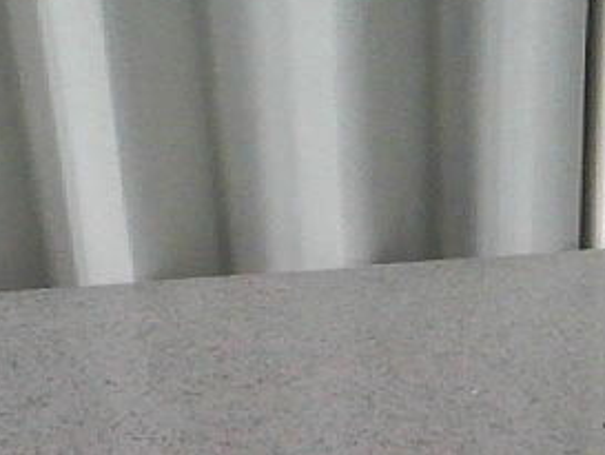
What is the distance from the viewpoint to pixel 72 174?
640 mm

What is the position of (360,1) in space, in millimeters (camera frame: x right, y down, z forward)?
(31, -124, 607)

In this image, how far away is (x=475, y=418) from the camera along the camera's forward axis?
1.578ft

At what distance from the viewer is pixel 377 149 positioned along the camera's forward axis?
2.102 feet

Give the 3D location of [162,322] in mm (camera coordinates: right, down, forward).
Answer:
(-78, 53, 598)

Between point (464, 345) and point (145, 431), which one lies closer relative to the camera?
point (145, 431)

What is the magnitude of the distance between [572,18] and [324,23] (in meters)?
0.14

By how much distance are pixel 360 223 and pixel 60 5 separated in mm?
213

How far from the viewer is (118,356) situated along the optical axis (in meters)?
0.56

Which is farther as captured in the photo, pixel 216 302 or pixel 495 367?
pixel 216 302

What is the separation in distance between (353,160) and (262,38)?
8.8 centimetres

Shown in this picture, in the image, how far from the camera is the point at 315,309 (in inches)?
23.71

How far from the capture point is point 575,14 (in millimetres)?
614

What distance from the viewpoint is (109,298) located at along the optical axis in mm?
633

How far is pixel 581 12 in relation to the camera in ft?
2.02

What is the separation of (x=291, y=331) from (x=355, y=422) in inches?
4.07

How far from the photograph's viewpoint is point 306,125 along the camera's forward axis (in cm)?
63.4

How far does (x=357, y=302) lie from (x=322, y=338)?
4.8 cm

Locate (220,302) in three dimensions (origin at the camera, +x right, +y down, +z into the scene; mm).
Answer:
(-47, 43, 620)

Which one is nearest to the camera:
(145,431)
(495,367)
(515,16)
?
(145,431)

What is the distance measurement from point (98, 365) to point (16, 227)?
0.496 ft

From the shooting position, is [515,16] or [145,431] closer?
[145,431]

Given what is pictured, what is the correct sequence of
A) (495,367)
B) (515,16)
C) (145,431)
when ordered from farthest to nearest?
1. (515,16)
2. (495,367)
3. (145,431)
